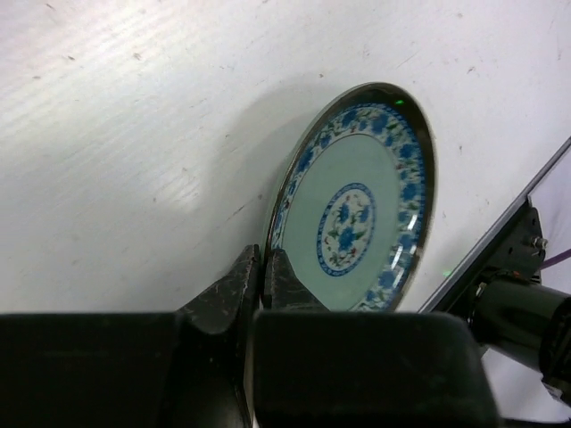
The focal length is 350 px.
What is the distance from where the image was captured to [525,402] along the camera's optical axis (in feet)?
1.342

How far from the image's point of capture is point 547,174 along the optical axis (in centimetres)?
32.8

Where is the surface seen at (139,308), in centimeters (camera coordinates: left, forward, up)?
(6.6, 16.4, -4.3)

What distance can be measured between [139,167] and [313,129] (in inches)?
3.23

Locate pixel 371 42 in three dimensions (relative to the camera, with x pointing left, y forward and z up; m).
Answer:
(-0.054, 0.203, 0.102)

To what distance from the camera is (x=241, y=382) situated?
3.15 inches

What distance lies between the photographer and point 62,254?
144 mm

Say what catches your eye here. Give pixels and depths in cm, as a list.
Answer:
- small teal plate [357,213]: 21.6 cm

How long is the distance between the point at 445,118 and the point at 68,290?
252 mm

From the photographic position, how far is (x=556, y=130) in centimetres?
32.7

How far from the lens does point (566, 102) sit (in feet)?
1.071

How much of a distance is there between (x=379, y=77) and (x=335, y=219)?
3.56 inches

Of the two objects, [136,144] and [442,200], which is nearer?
[136,144]

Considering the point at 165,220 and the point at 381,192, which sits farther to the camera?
the point at 381,192

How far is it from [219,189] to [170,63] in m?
0.060

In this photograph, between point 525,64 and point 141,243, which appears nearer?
point 141,243

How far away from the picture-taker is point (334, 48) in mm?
191

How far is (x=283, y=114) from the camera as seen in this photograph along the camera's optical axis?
0.183 meters
